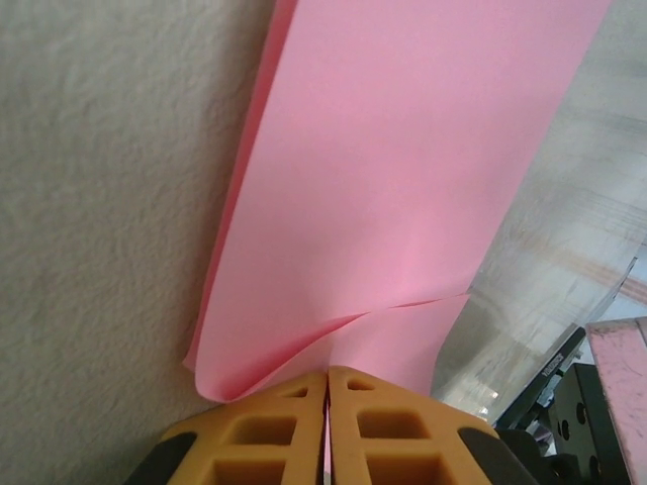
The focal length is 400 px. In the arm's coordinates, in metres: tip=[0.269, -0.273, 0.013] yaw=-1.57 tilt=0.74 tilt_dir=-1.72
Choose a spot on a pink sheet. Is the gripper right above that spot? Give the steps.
Pink sheet: at (398, 120)
Going straight down, the gripper lands at: (320, 381)
Error right in the image ≈ 0.016 m
Error up in the image ≈ 0.060 m
Image right, in the arm's axes = (cos(yaw), sin(yaw)) = (cos(-1.57), sin(-1.57)) = (0.001, -1.000)
Image up, in the arm's axes = (-sin(yaw), cos(yaw)) = (1.000, 0.001)
Move = error right × image right + error up × image up = 0.016 × (0.001, -1.000) + 0.060 × (1.000, 0.001) = (0.060, -0.016) m
Target = tip + move = (0.269, -0.273) + (0.060, -0.016) = (0.329, -0.289) m
Length of the move = √(0.060² + (-0.016)²) = 0.062 m
Lined up (within 0.02 m)? 0.062 ≥ 0.02, so no
